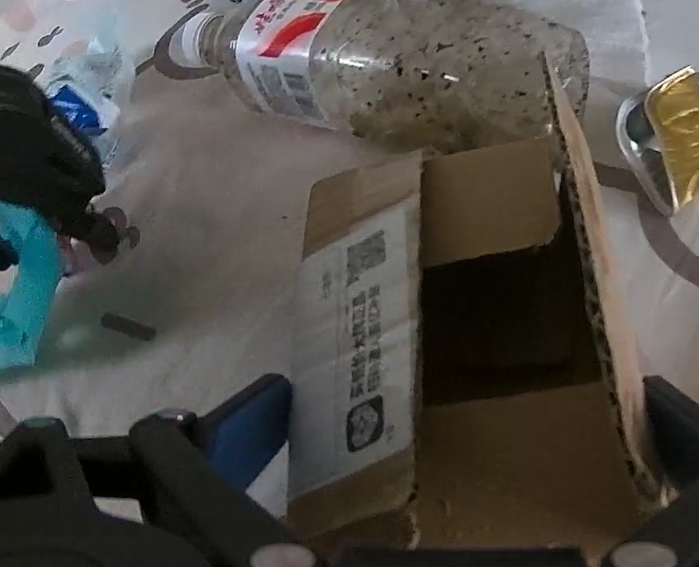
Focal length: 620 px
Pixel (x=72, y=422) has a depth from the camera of 26.1 cm.
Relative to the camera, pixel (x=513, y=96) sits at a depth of 21.2 cm.
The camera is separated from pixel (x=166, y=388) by 25.3 cm.
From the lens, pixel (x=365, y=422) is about 11.8 cm away.
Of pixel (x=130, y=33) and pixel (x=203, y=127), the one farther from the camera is pixel (x=130, y=33).
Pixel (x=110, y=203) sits 33.0 cm from the camera.
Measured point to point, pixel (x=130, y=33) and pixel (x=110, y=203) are 19.0 cm apart.
